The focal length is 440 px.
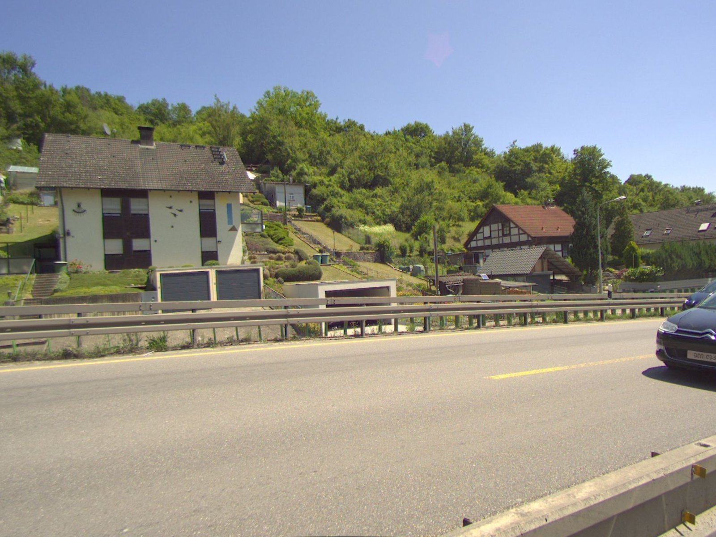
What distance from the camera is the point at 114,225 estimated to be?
3039cm

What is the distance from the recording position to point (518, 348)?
8.71 metres

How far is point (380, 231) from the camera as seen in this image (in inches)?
2165

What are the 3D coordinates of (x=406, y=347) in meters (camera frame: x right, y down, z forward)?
(0.92, 1.46, 8.41)

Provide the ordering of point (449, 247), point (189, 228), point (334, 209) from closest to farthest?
point (189, 228) < point (449, 247) < point (334, 209)

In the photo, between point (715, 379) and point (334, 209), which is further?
point (334, 209)

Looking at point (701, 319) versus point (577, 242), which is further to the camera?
point (577, 242)

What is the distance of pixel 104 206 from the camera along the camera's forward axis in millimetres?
30248

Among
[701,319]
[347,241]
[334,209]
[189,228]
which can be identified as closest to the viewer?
[701,319]

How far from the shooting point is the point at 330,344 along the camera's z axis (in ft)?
29.4

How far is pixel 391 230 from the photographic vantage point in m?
55.8

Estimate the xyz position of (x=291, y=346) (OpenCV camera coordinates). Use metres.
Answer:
(-1.30, 1.46, 8.62)

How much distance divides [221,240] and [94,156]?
35.3 ft

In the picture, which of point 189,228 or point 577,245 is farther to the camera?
point 577,245

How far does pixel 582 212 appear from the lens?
39.1 meters

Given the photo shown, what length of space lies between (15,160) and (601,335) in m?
62.6

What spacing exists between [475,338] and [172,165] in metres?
30.6

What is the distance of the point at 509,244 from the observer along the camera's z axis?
48655 millimetres

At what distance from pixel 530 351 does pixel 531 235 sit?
4057cm

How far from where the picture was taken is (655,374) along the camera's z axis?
676cm

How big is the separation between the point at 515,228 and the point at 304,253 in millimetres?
24434

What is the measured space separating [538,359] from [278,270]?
2675cm

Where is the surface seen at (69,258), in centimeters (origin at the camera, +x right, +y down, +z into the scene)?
(-1843, -60, 2765)
